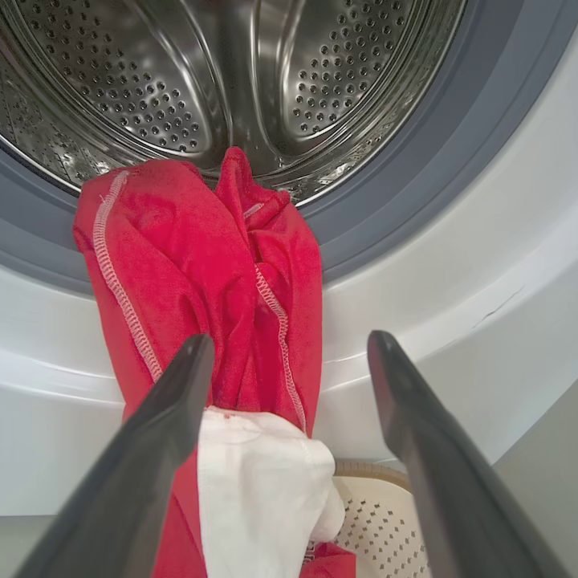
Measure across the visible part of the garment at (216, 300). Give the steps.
Actual span ~ 11.1 cm
Opposite edges: (101, 318), (320, 284)
Span in the image = sqrt((320 - 101)**2 + (318 - 284)**2) = 222 px
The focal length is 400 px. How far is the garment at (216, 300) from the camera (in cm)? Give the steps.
Depth = focal length * actual span / span in the image = 400 * 11.1 / 222 = 20.0 cm
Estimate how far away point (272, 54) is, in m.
0.45
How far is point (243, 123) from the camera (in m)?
0.49
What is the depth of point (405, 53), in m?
0.46
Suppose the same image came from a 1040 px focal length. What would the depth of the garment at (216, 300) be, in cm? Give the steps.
Depth = focal length * actual span / span in the image = 1040 * 11.1 / 222 = 52.0 cm
